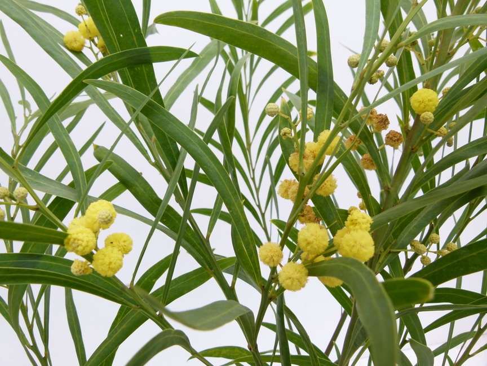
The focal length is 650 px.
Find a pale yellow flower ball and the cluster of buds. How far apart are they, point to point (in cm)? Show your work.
Pale yellow flower ball: at (357, 245), depth ~ 16.7 cm
Cluster of buds: at (89, 238), depth ~ 16.4 cm
Offset in the image plane ~ 6.8 cm
Depth offset = 16.7 - 16.4 = 0.3 cm
Total distance = sqrt(offset in the image plane**2 + depth offset**2) = sqrt(6.8**2 + 0.3**2) = 6.8 cm
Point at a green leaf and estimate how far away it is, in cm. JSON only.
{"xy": [204, 163], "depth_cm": 18.3}
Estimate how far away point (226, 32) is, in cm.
18.3
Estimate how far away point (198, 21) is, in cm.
18.0
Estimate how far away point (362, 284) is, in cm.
14.3
